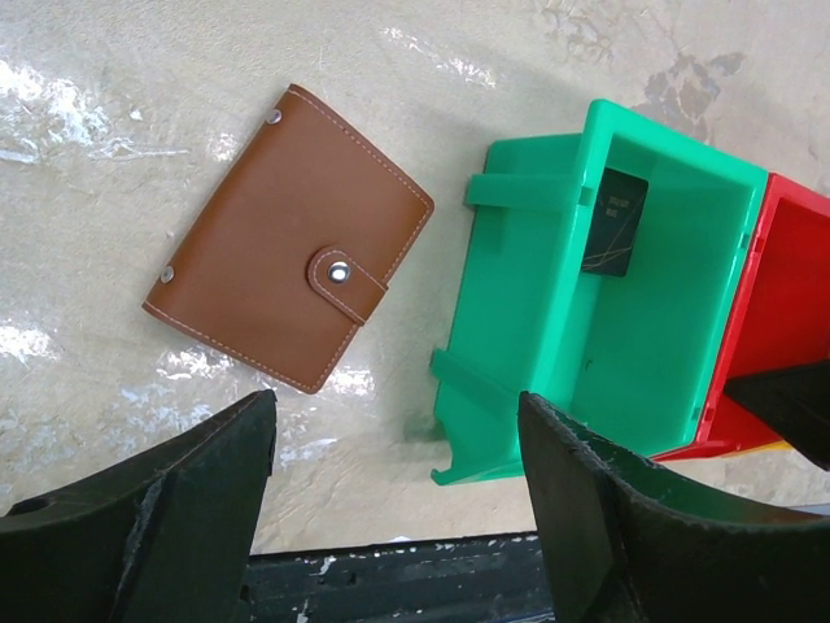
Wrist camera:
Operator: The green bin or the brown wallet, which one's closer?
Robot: The brown wallet
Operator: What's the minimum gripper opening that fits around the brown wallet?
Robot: About 3.1 inches
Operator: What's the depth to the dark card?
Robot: About 10.3 inches
